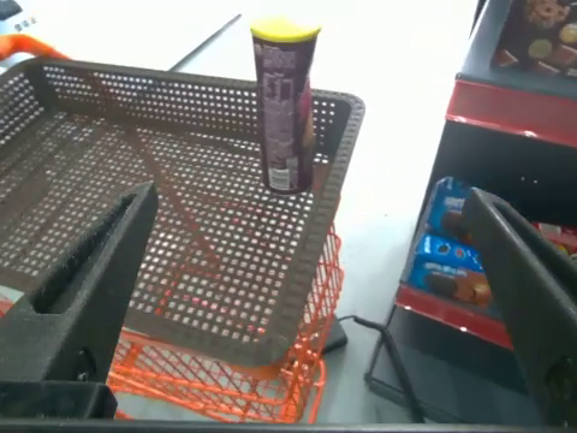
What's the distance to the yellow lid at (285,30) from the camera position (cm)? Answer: Depth: 33.3 centimeters.
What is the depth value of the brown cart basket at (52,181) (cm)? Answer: Looks like 52.3 centimeters.
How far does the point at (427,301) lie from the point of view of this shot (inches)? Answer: Roughly 27.1 inches.
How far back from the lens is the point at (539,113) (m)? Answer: It's roughly 0.393 meters from the lens.
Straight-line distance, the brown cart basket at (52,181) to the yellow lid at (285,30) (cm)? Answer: About 38.2 centimeters apart.
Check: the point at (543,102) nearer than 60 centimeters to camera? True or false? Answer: True.
